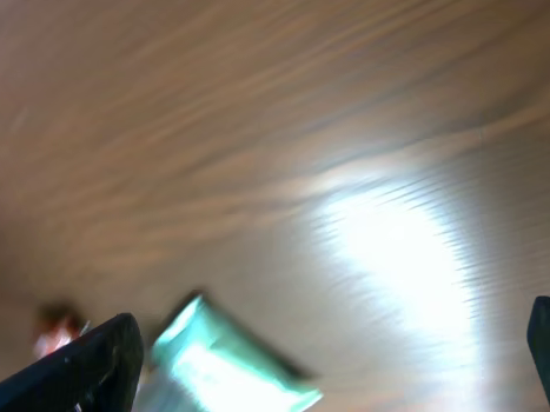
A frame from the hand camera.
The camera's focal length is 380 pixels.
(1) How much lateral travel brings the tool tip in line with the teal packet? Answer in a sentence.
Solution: That's 7.2 centimeters left.
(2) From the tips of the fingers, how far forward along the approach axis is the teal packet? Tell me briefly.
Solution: The teal packet: 13.7 centimeters.
